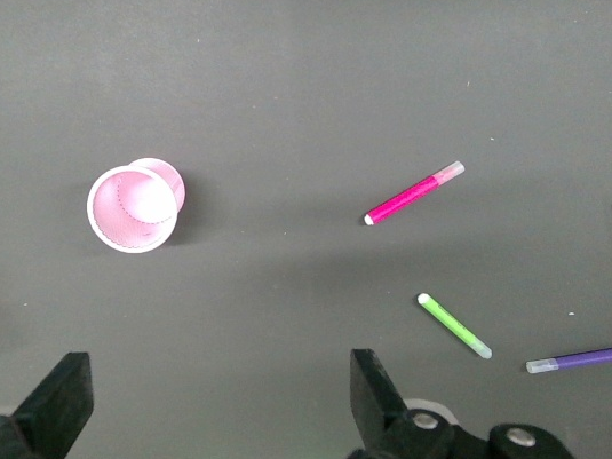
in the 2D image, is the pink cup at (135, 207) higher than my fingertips yes
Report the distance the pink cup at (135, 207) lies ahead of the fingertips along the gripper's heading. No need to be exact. 0.38 m
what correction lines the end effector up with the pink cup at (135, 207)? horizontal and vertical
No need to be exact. left by 0.13 m, up by 0.03 m
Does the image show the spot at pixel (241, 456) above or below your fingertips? below
